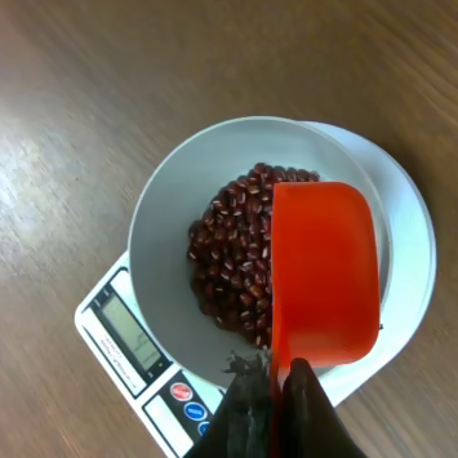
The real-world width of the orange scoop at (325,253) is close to 2.8 cm.
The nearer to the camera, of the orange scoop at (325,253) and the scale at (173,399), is the orange scoop.
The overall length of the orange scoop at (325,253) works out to 5.1 cm.
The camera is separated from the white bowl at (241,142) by 20.4 cm.
